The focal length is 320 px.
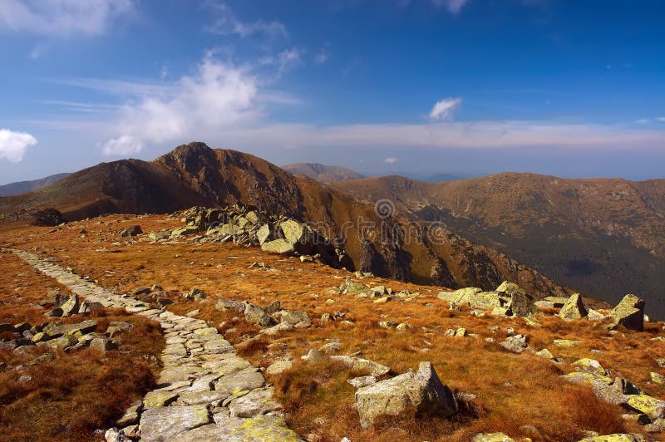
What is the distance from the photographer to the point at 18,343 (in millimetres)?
14953

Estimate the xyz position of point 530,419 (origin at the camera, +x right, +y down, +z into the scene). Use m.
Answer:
(5.75, 5.78, 9.41)

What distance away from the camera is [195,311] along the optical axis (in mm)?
22891

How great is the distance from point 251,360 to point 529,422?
10797mm

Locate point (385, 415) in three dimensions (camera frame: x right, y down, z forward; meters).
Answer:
(1.49, 5.52, 9.18)

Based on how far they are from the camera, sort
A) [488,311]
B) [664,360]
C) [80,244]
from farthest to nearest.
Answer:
[80,244]
[488,311]
[664,360]

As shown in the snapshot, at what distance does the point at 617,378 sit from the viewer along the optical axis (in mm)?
11797

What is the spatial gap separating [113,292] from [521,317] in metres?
33.9

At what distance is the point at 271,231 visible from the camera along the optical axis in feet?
193

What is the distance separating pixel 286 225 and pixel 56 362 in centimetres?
4777

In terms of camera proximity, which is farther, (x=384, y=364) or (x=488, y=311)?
(x=488, y=311)

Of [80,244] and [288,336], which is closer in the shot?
[288,336]

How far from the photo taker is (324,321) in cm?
2058

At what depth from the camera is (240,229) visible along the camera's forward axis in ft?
205

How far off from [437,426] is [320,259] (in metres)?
47.4

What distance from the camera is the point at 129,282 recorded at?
32.8m

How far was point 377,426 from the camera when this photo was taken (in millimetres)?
8961

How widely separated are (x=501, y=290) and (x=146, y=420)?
29.4 m

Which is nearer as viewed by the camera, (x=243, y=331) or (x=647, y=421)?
(x=647, y=421)

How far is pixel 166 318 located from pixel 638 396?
2397 centimetres

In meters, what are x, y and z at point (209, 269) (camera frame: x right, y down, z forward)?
(-15.70, 6.18, 41.25)

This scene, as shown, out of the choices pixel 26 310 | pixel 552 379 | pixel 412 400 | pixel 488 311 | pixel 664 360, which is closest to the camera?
pixel 412 400

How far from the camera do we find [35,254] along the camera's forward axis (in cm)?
5047
